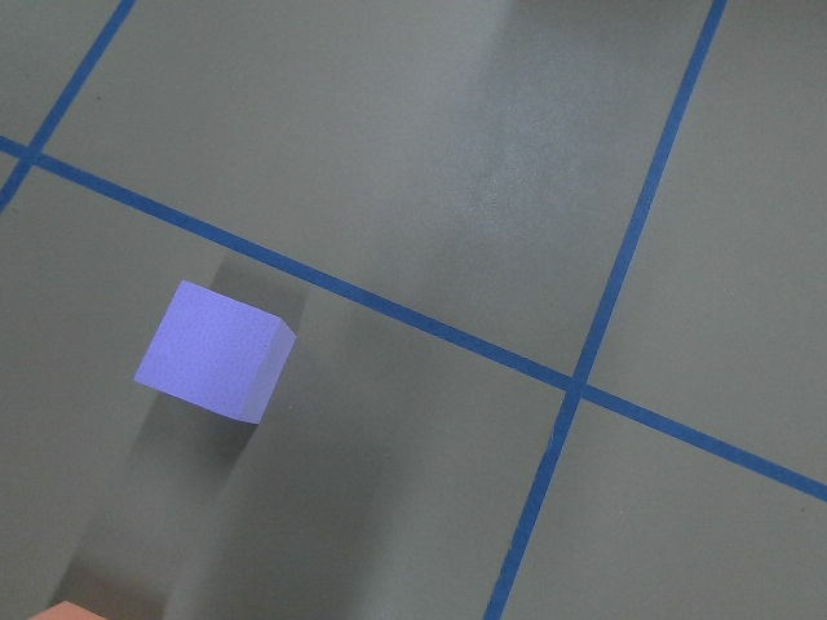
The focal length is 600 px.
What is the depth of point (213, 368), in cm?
32.5
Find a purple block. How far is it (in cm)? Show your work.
Pixel: (216, 354)
Edge pixels: (157, 329), (278, 377)
Size in pixels = √((278 - 157)² + (377 - 329)²) = 130 px
Real size ≈ 7.7 cm
Depth = focal length · real size / size in pixels = 600 · 7.7 / 130 = 35.5 cm
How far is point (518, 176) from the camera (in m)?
0.423
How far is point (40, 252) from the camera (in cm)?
39.4
